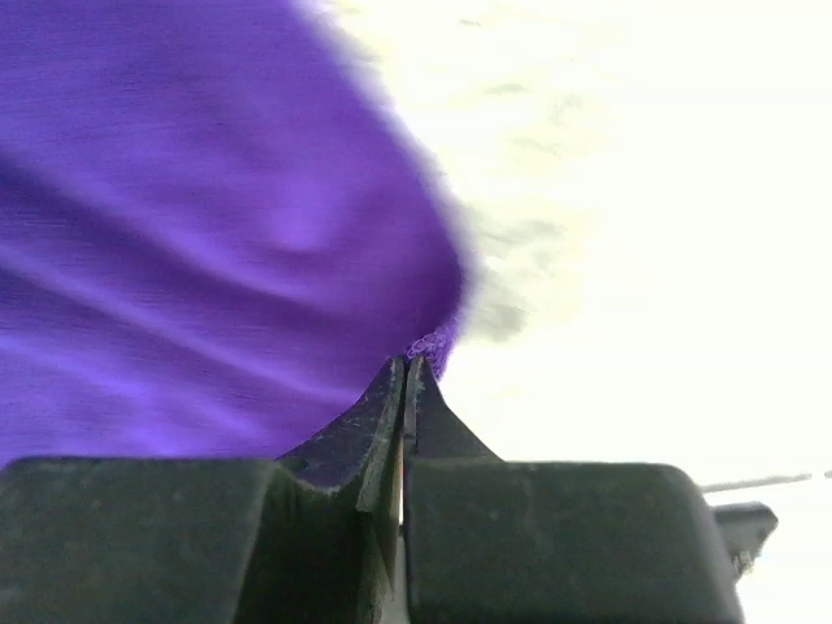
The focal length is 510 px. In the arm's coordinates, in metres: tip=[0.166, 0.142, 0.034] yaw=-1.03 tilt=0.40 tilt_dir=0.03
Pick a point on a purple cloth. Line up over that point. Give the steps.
Purple cloth: pixel (226, 243)
Spot straight below the gripper: (394, 322)
Offset right in the picture ≈ -0.049 m
Offset up in the picture ≈ 0.033 m
Picture right, in the arm's axes = (cos(yaw), sin(yaw)) = (cos(-1.03), sin(-1.03)) = (0.515, -0.857)
Picture up, in the arm's axes = (-sin(yaw), cos(yaw)) = (0.857, 0.515)
Move = offset right * picture right + offset up * picture up = -0.049 * (0.515, -0.857) + 0.033 * (0.857, 0.515) = (0.003, 0.059) m
Goal = tip + move = (0.166, 0.142) + (0.003, 0.059) = (0.169, 0.201) m
Length of the move = sqrt(0.003^2 + 0.059^2) = 0.059 m
Lined up to begin with (within 0.02 m)? 0.059 >= 0.02, so no
